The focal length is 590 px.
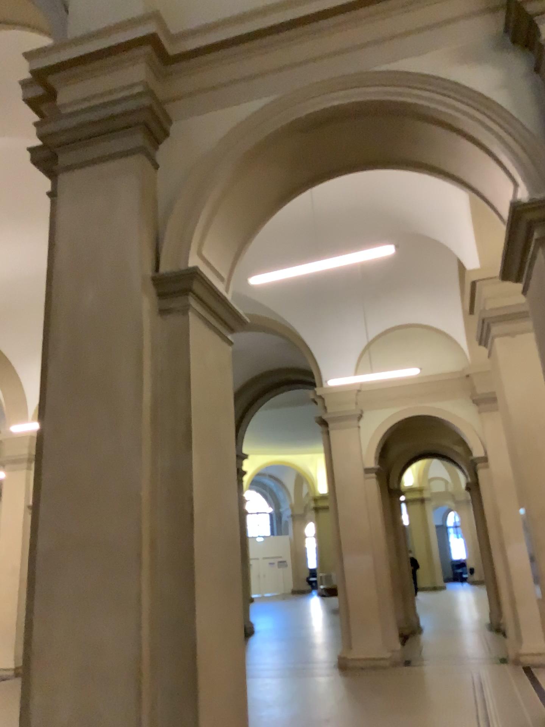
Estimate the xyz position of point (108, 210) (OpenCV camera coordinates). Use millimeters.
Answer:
(-906, -807, 3295)

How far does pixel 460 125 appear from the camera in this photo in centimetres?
305

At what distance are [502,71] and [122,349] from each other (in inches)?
95.1

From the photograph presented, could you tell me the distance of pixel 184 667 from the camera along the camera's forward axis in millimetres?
2592

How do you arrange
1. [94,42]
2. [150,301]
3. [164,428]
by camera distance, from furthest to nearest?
1. [94,42]
2. [150,301]
3. [164,428]

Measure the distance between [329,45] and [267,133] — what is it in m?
0.64

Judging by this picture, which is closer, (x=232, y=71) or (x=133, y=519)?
(x=133, y=519)

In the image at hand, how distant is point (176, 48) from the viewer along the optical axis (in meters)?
3.52

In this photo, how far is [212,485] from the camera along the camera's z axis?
9.95 feet

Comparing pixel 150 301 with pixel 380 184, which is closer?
pixel 150 301

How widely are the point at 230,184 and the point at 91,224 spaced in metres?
0.83

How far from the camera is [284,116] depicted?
334cm

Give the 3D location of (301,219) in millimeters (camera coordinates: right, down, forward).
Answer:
(204, -942, 4086)

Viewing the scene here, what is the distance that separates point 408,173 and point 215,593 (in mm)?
2682

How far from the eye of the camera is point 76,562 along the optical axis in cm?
273

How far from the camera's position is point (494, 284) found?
3457 millimetres

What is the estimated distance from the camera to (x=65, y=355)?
311cm

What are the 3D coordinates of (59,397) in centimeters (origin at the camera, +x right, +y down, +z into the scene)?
(-108, 21, 304)

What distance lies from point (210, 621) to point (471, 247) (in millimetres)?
2466

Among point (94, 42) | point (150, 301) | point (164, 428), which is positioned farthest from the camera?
point (94, 42)

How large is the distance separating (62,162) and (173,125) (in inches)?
27.2

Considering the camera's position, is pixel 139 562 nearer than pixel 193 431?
Yes

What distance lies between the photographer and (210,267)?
11.4 ft
